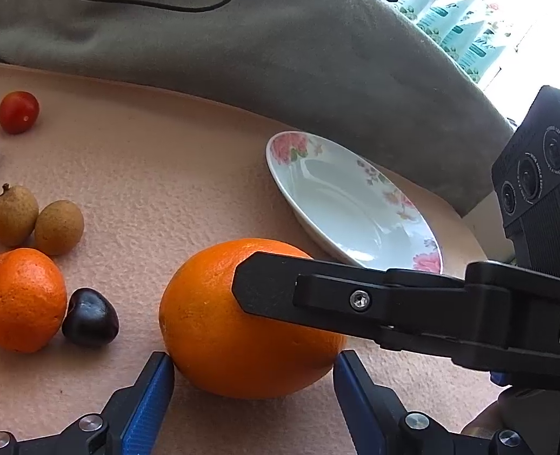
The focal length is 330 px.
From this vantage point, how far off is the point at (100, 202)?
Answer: Depth: 17.1 cm.
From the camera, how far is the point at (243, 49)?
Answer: That's 25.2 cm.
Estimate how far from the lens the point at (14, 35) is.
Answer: Somewhere near 18.9 cm.
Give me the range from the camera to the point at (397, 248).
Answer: Maybe 28.6 cm.
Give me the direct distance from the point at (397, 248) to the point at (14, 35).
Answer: Roughly 40.2 cm in a straight line.
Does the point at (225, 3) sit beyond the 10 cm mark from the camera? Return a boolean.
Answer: True
